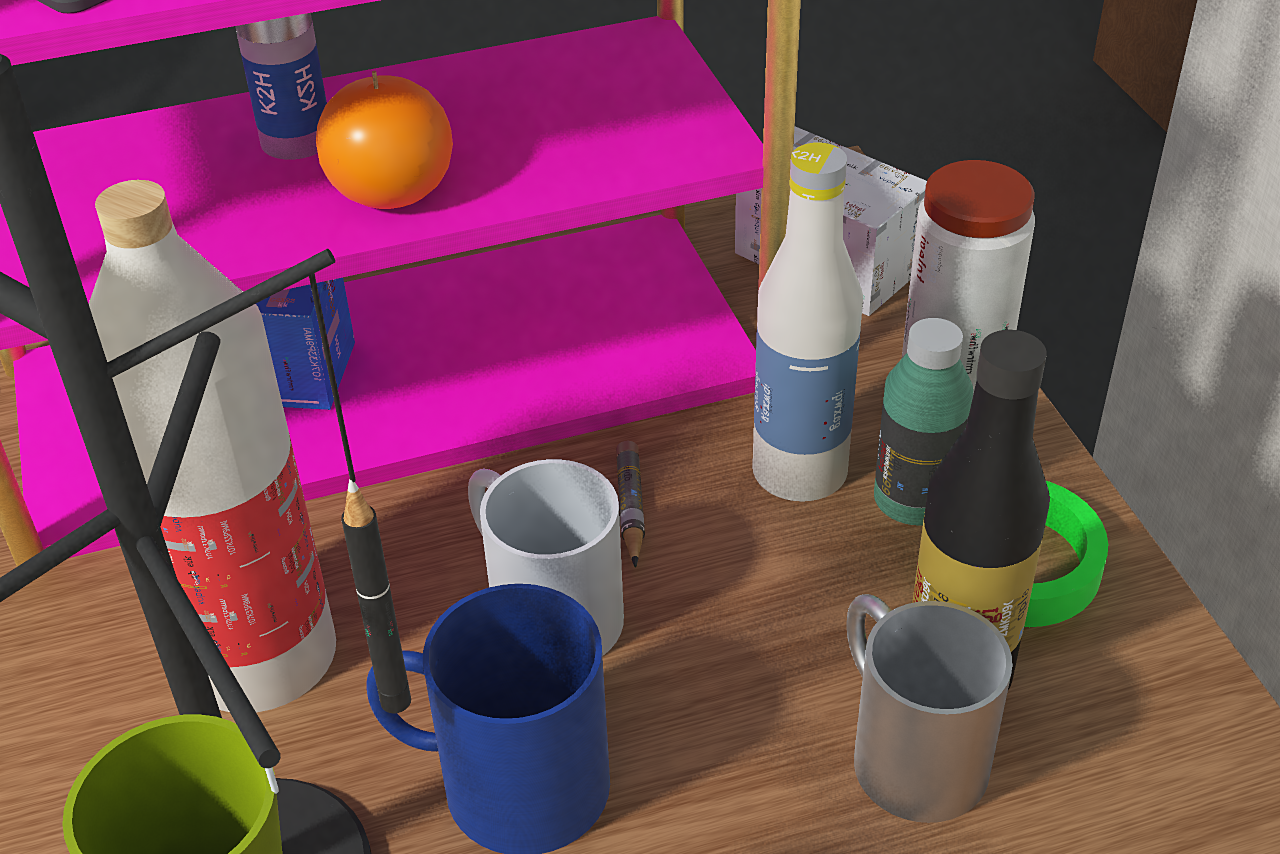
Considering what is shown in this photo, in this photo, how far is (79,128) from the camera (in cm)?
101.1

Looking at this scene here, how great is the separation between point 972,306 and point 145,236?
1.668 ft

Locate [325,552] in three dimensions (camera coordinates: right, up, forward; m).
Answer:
(-0.190, -0.076, 0.984)

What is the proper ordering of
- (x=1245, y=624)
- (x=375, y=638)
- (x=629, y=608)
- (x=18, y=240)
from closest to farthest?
(x=18, y=240) → (x=375, y=638) → (x=629, y=608) → (x=1245, y=624)

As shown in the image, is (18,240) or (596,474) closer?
(18,240)

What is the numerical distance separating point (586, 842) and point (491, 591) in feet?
0.458

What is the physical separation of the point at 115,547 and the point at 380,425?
178mm

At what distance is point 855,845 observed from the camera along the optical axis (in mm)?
827

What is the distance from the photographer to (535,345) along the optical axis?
1.100m

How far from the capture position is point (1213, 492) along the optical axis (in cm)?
146.0

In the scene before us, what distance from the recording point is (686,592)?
3.131 ft

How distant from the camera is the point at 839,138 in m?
2.405

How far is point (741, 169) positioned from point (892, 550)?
24.4 centimetres

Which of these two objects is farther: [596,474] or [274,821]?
[596,474]

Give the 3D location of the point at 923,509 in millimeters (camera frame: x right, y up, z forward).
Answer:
(170, -50, 980)

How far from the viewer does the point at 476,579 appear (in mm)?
966

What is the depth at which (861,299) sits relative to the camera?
928mm
